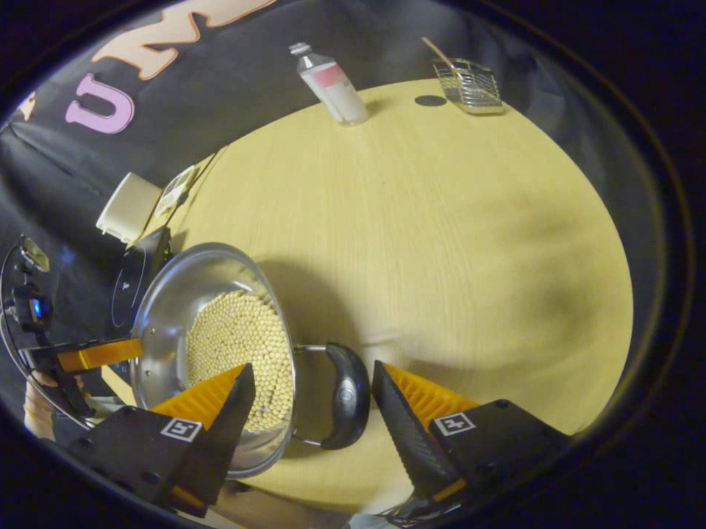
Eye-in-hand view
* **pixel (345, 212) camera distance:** 257 millimeters
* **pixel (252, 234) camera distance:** 299 millimeters
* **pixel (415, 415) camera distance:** 81 millimeters
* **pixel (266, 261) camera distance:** 268 millimeters
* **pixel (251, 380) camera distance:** 119 millimeters
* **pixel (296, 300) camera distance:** 231 millimeters
